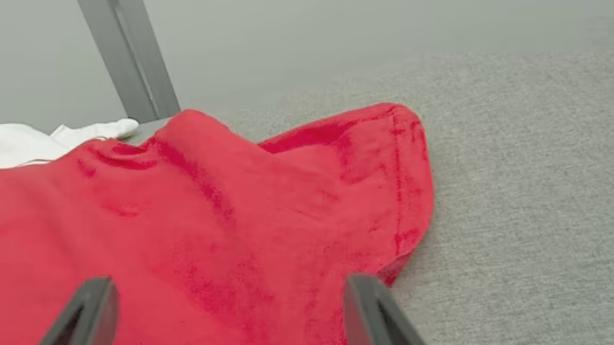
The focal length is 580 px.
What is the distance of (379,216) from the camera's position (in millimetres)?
268

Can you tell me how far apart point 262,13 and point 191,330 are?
55.8 centimetres

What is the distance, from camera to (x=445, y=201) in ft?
0.949

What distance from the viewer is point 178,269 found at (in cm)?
25.4

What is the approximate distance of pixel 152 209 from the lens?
0.299 metres

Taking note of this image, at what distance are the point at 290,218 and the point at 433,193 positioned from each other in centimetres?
7.7

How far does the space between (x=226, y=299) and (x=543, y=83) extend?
243mm

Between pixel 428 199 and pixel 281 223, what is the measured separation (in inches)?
2.68

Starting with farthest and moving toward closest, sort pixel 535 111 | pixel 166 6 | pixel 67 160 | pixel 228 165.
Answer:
pixel 166 6
pixel 67 160
pixel 535 111
pixel 228 165

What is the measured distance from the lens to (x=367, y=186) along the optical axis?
28.8 centimetres

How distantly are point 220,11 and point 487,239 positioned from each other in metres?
0.538

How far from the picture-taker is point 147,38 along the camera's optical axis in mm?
730

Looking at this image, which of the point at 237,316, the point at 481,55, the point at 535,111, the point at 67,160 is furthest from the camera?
the point at 481,55

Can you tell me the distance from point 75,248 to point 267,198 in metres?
0.102

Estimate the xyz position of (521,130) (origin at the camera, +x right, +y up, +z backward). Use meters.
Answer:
(0.111, 0.021, -0.332)

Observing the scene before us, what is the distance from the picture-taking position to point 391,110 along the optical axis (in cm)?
32.3

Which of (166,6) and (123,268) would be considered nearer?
(123,268)

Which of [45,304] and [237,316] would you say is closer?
[237,316]

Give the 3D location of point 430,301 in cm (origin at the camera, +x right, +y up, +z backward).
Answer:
(4.9, -5.2, -23.7)

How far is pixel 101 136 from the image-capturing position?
0.443 m

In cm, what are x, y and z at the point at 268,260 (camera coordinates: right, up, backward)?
(-1.5, -3.6, -23.6)

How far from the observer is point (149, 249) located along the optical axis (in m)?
0.270

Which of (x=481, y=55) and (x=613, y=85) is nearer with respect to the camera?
(x=613, y=85)
